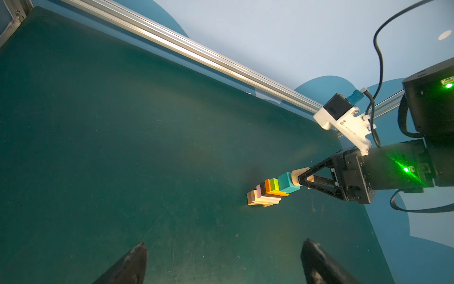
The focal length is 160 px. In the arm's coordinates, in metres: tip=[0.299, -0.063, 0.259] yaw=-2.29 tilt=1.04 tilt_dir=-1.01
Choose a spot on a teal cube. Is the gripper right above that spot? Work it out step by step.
Teal cube: at (287, 186)
Going straight down, the gripper lands at: (161, 250)
Offset right in the image ≈ 0.207 m
Offset up in the image ≈ 0.102 m
Image right, in the arm's axes = (cos(yaw), sin(yaw)) = (cos(-2.29), sin(-2.29)) = (-0.659, -0.752)
Image up, in the arm's axes = (-sin(yaw), cos(yaw)) = (0.752, -0.659)
Move = offset right * image right + offset up * image up = 0.207 * (-0.659, -0.752) + 0.102 * (0.752, -0.659) = (-0.060, -0.223) m
Goal = tip + move = (0.299, -0.063) + (-0.060, -0.223) = (0.239, -0.286) m
Distance to move = sqrt((-0.060)^2 + (-0.223)^2) = 0.231 m
Lined up (within 0.02 m)? 0.231 >= 0.02, so no
